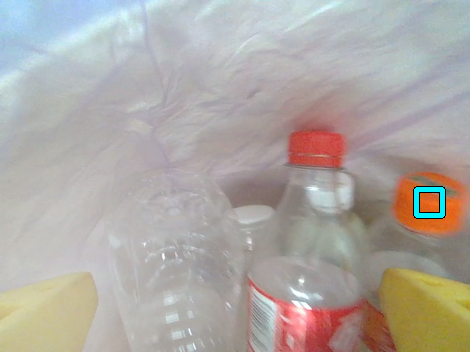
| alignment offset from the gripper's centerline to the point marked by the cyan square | right by 94mm / up by 1mm |
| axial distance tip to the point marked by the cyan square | 50mm |
